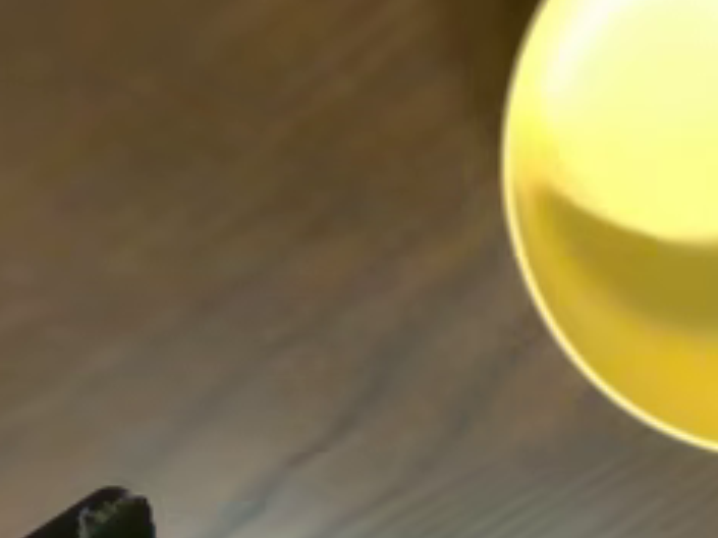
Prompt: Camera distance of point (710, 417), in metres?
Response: Looks like 0.210 metres.

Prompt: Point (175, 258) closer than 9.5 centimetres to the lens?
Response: no

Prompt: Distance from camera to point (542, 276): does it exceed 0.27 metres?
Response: no

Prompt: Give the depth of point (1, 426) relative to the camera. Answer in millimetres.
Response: That's 238 millimetres.

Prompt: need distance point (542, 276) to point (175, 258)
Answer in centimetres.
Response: It's about 8.5 centimetres.

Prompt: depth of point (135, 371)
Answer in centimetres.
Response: It's roughly 23.6 centimetres from the lens.

